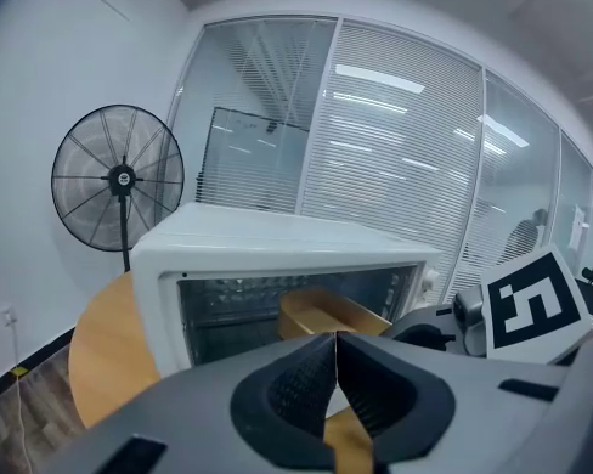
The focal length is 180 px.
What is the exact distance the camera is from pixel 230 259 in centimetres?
12.5

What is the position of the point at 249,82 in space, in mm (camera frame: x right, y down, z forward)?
(-362, -1061, 1052)

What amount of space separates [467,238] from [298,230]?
126.2 centimetres

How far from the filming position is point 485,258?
0.88 m

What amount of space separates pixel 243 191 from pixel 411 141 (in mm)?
1100

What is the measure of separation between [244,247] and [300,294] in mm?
180

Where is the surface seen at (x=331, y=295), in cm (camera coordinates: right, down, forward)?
(5.6, 10.0, 29.5)

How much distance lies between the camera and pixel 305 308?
11.74 inches

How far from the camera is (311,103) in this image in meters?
0.97

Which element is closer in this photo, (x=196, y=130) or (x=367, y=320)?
(x=367, y=320)

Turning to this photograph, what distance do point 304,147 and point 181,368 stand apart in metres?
1.14

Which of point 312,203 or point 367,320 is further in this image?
point 312,203

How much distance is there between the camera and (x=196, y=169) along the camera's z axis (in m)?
1.40

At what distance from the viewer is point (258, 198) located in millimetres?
1191

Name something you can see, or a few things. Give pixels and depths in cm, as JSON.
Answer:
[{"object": "microwave", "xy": [281, 254], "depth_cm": 14.1}, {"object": "container", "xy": [328, 317], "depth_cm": 28.8}]

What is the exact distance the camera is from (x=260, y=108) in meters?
1.08

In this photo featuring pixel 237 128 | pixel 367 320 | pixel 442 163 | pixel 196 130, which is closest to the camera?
pixel 367 320

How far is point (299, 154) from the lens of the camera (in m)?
1.08
